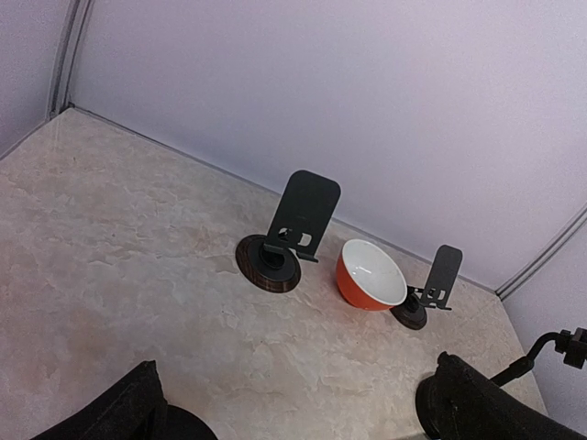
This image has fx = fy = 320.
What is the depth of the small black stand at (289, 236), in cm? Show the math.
Real size ≈ 15.2 cm
Endpoints: (253, 284), (333, 181)
Size in pixels = √((333 − 253)² + (284 − 181)²) = 130 px
Distance from the camera = focal length × real size ÷ size in pixels = 320 × 15.2 ÷ 130 = 37.4 cm
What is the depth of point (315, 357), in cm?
34.5
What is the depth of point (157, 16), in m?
0.389
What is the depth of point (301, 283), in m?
0.420
